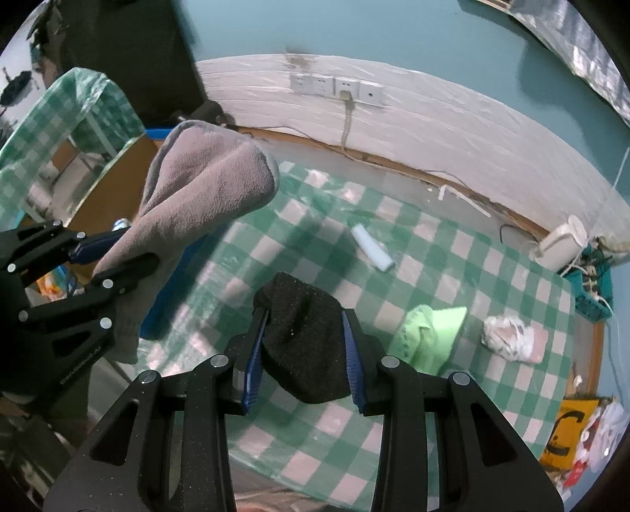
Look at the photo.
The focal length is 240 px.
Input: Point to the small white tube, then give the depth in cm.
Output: (372, 250), 30.3 cm
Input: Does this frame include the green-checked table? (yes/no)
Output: yes
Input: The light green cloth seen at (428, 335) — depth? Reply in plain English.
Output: Estimated at 21.8 cm.
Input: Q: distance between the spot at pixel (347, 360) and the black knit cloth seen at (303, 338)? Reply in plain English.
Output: That's roughly 2.1 cm.
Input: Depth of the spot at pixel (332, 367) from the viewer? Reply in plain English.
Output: Somewhere near 9.8 cm.
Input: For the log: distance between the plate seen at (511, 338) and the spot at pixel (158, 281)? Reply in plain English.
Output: No plate in view, so I can't say.
